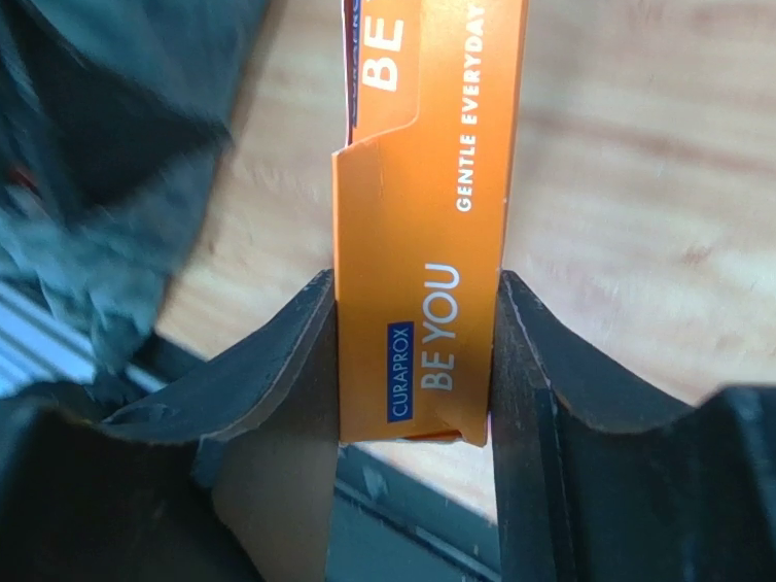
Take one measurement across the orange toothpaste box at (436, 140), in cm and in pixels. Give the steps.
True size ≈ 2.9 cm
Opposite edges: (347, 138), (512, 143)
Size in the image = √((512 - 347)² + (143 - 138)²) = 165 px
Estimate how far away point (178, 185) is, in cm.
55.6
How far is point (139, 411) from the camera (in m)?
0.076
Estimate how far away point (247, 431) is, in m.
0.069
